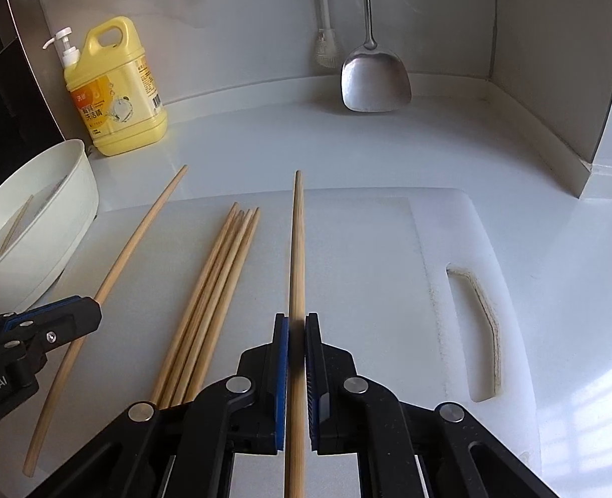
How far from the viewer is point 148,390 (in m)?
0.162

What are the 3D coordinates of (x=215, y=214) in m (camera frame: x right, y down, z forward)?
(-0.081, -0.031, 0.266)

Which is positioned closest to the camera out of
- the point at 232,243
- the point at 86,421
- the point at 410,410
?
the point at 410,410

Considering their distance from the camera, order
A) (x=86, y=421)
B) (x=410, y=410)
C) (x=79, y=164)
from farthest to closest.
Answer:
(x=79, y=164)
(x=86, y=421)
(x=410, y=410)

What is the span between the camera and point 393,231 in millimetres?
230

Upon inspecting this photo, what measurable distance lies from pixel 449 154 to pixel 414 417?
31.6 cm

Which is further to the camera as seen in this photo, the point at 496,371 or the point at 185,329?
the point at 185,329

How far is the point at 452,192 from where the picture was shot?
0.254m

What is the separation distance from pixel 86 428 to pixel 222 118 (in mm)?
445

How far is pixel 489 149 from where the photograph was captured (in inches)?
12.46

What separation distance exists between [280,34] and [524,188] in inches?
15.32

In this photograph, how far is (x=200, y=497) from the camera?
0.133ft

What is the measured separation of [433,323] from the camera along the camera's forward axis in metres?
0.176

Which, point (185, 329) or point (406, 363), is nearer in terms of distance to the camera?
point (406, 363)

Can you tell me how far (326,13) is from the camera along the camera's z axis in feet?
1.129

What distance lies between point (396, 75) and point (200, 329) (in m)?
0.378

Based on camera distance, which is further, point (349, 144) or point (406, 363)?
point (349, 144)

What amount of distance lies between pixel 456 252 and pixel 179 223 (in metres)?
0.236

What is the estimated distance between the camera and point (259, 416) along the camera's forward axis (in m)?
0.070

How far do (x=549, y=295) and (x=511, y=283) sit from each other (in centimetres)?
3.7

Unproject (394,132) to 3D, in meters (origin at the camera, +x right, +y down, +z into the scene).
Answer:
(0.110, -0.143, 0.351)

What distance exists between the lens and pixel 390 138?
34.3cm

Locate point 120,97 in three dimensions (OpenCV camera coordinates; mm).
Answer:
(-271, -226, 354)
